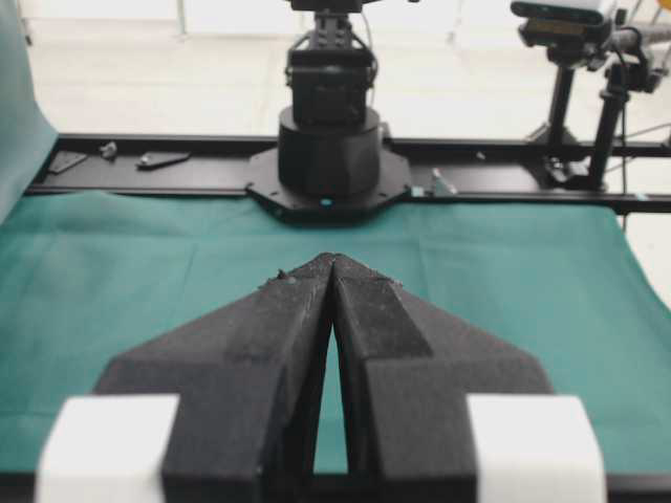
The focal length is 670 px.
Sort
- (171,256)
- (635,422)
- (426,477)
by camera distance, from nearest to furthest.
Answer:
(426,477) < (635,422) < (171,256)

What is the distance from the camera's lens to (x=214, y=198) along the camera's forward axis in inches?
28.49

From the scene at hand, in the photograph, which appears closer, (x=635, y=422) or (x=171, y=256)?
(x=635, y=422)

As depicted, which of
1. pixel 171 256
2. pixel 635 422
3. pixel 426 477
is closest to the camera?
pixel 426 477

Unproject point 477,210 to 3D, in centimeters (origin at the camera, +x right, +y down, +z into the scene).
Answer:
(16.8, -4.1, 72.9)

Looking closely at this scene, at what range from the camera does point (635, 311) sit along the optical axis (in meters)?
0.599

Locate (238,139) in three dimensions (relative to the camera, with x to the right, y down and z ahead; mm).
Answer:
(-106, -134, 829)

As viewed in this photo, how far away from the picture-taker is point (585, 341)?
56.3cm

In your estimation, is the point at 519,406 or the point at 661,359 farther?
the point at 661,359

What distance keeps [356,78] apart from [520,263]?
0.240 meters

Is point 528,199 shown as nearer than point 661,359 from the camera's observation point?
No

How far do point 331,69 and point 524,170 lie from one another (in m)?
0.321

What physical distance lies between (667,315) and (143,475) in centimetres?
63.5

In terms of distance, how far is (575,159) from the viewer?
85.7 cm

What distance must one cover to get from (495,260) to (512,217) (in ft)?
0.289

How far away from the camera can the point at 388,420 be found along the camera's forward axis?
55mm

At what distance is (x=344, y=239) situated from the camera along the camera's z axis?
26.45 inches

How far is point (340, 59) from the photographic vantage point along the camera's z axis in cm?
64.5

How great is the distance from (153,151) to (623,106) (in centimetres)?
56.8

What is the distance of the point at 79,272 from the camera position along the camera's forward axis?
0.601 metres

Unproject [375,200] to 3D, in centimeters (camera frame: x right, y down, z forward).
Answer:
(5.5, -4.9, 70.2)

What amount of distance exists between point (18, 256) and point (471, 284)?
16.52 inches

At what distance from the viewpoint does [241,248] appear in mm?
648
